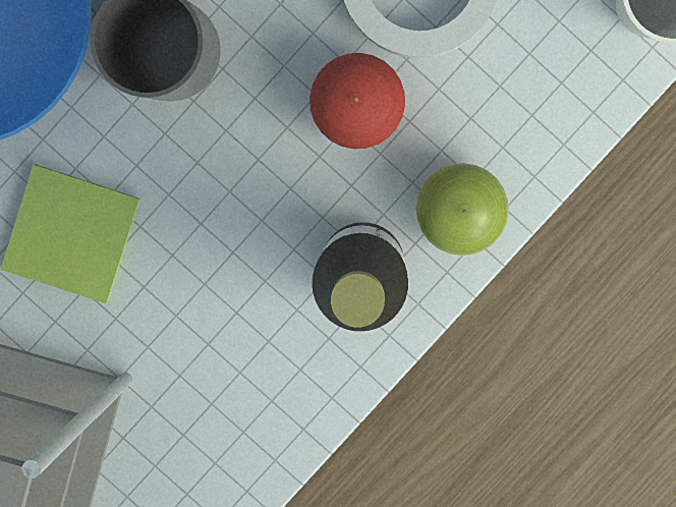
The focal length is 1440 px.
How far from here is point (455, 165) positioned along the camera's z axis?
988 mm

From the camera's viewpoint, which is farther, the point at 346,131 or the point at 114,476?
the point at 114,476

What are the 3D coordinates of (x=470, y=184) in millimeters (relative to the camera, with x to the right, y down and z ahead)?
(90, -46, 972)

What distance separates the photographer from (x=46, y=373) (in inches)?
40.77

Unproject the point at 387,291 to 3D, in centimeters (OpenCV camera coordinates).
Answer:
(2.9, 2.3, 85.8)

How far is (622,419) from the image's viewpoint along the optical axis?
77.96 inches

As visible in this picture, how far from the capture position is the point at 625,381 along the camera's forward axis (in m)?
1.976

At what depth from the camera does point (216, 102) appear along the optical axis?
1027mm

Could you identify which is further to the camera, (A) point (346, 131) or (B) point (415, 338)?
(B) point (415, 338)

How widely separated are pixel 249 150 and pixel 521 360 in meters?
1.024

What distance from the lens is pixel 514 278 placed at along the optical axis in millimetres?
1969

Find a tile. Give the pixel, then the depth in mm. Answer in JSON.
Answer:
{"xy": [70, 233], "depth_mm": 1031}

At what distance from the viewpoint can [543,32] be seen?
3.333ft

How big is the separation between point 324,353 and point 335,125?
0.172m

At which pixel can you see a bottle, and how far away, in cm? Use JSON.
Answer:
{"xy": [360, 277], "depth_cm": 80.2}

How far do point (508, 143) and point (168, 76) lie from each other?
24.5 centimetres

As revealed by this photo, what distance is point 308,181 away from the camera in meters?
1.029

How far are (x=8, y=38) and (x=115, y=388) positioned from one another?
0.851 ft

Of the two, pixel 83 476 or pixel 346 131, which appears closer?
pixel 346 131
